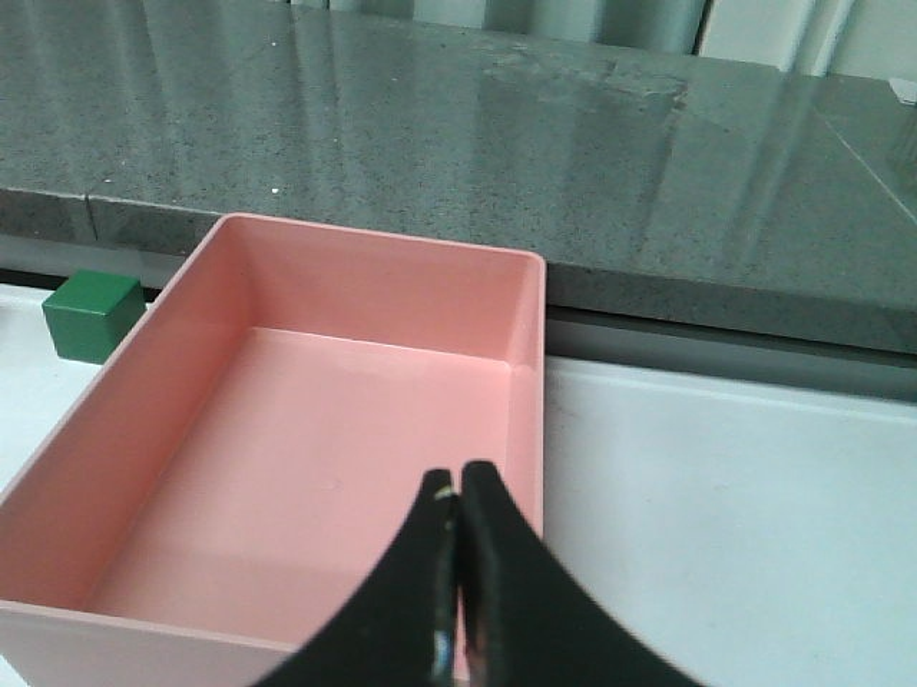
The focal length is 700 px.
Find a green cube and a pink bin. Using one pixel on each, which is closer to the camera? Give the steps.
Green cube: pixel (90, 314), depth ≈ 50.3 cm
Pink bin: pixel (227, 480), depth ≈ 44.5 cm
Comparison: 44.5 < 50.3
Closer to the camera: pink bin
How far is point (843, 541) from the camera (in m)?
0.461
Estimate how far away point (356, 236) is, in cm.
51.2
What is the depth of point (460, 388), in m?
0.536
